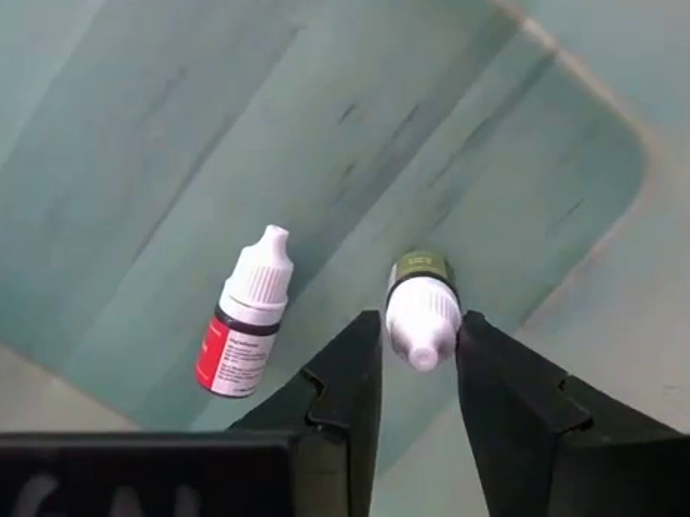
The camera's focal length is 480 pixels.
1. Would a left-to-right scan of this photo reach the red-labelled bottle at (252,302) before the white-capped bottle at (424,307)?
Yes.
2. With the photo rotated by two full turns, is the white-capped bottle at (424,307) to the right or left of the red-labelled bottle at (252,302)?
Right.
